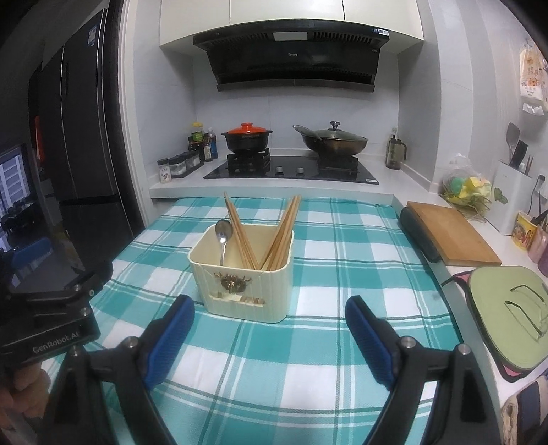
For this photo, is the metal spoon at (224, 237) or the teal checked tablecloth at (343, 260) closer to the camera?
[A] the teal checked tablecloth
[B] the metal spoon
[B]
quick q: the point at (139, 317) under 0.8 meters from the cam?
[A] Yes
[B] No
[A]
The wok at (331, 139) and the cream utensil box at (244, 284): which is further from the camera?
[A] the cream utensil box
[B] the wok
[B]
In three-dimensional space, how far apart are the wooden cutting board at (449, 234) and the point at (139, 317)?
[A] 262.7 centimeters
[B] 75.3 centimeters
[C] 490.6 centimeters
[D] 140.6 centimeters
[B]
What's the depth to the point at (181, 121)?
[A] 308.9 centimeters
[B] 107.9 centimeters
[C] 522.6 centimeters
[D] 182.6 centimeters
[B]
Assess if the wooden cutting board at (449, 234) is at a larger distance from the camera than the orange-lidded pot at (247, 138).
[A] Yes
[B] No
[B]
